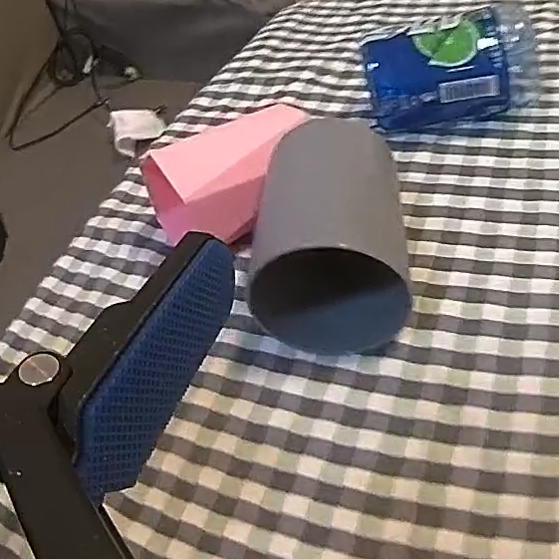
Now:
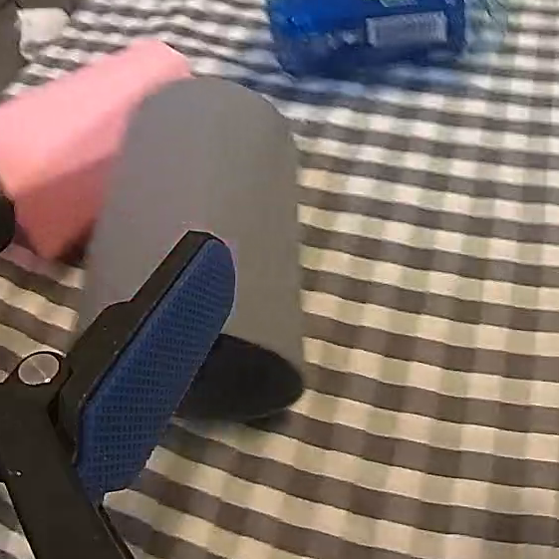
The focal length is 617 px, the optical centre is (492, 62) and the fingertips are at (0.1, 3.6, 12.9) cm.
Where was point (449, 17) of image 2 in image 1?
[500, 79]
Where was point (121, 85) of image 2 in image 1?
[264, 129]
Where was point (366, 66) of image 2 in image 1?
[438, 122]
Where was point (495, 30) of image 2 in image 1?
[535, 91]
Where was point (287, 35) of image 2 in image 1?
[381, 98]
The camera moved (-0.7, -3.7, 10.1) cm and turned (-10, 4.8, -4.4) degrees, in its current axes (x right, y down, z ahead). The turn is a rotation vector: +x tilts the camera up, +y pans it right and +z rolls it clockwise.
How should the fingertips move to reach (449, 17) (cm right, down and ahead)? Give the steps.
Match in image 1: (500, 79)
Lens distortion: small
With the camera's turn undone = (500, 79) rotated by (10, -4.8, 4.4) degrees = (451, -31)
Disparity in y = -31 - 17 = -48 px
Pixels from centre = -31 - 62 = -93 px
Depth = (focal length * move down - pixels from centre * move ahead) / disparity = (617 * (-3.7) - (-93) * 10.1) / (-48) = (-2282.9 - (-939.3)) / (-48) = -1343.6 / (-48) = 28.0 cm
Right of the camera = (x - centre x) * depth / focal length = (449 - 492) * 28.0 / 617 = -2.0 cm
Down from the camera = (y - centre y) * depth / focal length = (17 - 62) * 28.0 / 617 = -2.0 cm
From the fingertips = (right, down, depth) - fingertips = (-2.0, -2.0, 28.0) - (0.1, 3.6, 12.9) = (-2.1, -5.6, 15.1) cm
Is that point where the fingertips would close? no
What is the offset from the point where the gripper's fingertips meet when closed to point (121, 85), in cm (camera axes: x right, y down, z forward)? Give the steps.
Match in image 1: (264, 129)
Lens distortion: too large to triangulate
Estimated depth: about 21.1 cm
Right of the camera: about -14.6 cm
Down from the camera: about 0.9 cm
From the fingertips = (right, down, depth) - fingertips = (-14.6, 0.9, 21.1) - (0.1, 3.6, 12.9) = (-14.7, -2.7, 8.2) cm
Is that point where the fingertips would close? no
